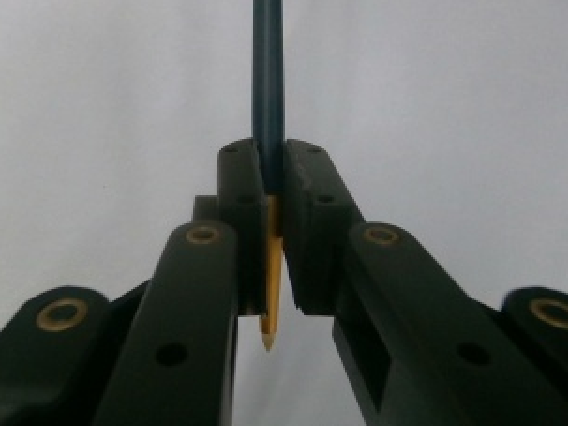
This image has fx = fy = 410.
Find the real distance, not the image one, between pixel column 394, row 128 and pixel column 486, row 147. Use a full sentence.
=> In the real scene, pixel column 394, row 128 and pixel column 486, row 147 are separated by 4.0 cm, point to point.
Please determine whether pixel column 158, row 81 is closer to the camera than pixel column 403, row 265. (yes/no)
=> No.
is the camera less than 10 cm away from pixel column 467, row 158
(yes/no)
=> No.
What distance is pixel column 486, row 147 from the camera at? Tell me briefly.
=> The camera depth at pixel column 486, row 147 is 18.3 cm.
